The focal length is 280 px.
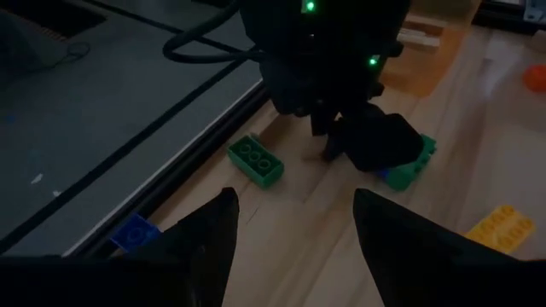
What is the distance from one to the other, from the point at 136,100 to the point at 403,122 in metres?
1.825

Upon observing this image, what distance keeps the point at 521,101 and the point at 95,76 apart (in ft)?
7.480

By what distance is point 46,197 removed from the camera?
1.310 meters

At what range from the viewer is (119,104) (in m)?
1.718

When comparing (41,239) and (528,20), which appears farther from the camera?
(41,239)

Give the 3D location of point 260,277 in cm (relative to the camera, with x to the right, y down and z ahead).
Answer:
(-1.3, 11.1, 25.1)

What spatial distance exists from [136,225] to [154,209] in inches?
1.38

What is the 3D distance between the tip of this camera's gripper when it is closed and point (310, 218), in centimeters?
18.4

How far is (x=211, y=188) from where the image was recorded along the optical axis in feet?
1.034

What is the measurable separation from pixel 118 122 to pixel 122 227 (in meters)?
1.585

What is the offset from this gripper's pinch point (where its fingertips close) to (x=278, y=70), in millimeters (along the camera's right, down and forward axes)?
(-7, -88, 113)

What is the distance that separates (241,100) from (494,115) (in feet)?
1.132

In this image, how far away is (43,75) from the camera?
1.960 metres

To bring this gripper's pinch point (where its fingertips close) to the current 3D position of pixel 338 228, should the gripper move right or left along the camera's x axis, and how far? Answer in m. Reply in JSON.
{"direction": "right", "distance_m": 0.054}

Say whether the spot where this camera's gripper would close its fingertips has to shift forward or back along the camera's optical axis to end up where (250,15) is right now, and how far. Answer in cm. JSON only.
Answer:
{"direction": "forward", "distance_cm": 7.6}

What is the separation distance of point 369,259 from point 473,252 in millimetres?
38

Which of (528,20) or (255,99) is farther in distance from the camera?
(528,20)

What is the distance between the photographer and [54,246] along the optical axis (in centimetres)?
115.4

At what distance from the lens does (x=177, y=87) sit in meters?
1.793

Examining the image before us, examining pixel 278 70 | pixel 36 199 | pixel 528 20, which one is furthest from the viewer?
pixel 36 199

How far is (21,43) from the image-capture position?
203.0 cm

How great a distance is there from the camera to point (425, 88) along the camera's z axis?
398mm

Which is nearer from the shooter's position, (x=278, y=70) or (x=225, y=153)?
(x=278, y=70)

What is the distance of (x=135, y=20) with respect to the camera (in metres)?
2.453

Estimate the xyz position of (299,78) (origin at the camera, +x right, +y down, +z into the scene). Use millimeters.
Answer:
(19, -62, 219)

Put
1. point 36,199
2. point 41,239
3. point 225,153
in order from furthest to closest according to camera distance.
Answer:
point 36,199
point 41,239
point 225,153

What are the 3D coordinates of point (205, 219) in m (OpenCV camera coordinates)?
(-0.019, 0.018, 0.077)
